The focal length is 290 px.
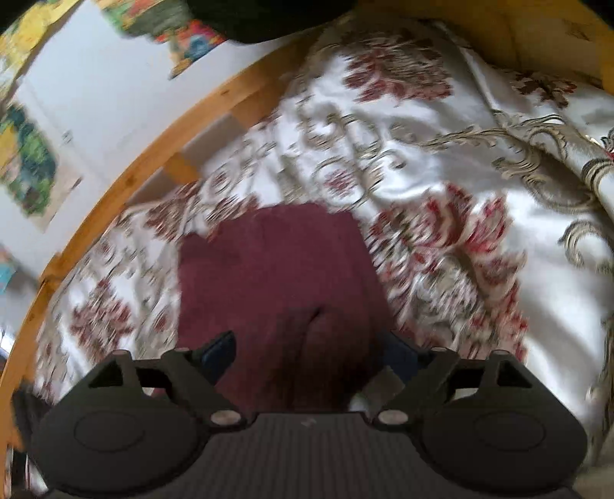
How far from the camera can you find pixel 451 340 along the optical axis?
0.591 ft

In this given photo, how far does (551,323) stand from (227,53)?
683 millimetres

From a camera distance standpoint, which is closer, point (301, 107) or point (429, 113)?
point (429, 113)

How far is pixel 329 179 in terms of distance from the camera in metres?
0.34

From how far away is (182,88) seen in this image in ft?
1.61

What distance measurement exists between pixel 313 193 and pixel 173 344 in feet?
0.94

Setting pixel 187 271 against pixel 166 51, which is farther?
pixel 166 51

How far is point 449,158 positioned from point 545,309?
0.551 ft

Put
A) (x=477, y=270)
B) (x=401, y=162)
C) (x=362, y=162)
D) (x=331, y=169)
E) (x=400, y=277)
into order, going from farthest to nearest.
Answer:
(x=331, y=169) > (x=362, y=162) > (x=401, y=162) > (x=400, y=277) > (x=477, y=270)

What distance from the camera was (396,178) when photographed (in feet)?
0.86

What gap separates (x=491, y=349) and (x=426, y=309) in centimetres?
6.1

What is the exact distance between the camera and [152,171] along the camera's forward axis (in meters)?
0.53

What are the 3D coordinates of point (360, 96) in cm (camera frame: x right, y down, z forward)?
(6.3, -21.7, 31.1)

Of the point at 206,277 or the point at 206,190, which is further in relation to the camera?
the point at 206,190

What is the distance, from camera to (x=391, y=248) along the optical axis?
25.8cm

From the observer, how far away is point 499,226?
0.17 m

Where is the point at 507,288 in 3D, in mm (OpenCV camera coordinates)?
(129, 14, 154)

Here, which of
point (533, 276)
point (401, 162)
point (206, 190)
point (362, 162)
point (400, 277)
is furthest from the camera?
point (206, 190)

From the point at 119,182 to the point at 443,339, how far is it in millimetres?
679

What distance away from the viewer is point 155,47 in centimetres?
40.8

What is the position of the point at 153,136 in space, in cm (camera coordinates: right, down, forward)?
(-36.5, -30.5, 53.8)

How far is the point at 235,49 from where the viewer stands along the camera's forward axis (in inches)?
18.29

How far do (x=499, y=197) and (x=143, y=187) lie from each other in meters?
0.66
